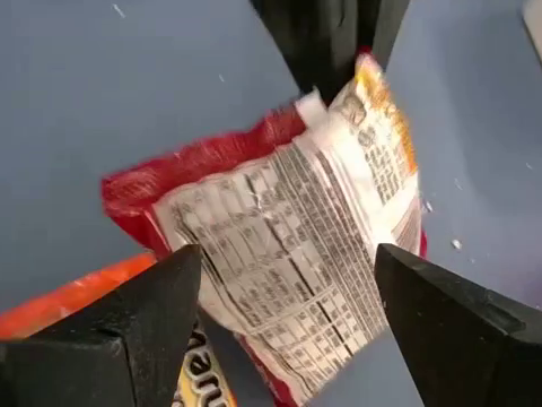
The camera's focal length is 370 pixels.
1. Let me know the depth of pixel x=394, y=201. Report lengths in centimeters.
12.0 centimeters
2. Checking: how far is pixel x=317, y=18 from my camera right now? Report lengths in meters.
0.119 meters
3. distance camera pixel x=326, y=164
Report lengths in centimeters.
10.7 centimeters
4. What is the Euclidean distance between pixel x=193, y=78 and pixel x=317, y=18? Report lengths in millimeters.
142 millimeters
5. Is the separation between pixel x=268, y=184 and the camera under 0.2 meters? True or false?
True
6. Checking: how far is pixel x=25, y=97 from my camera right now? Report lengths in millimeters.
209 millimeters
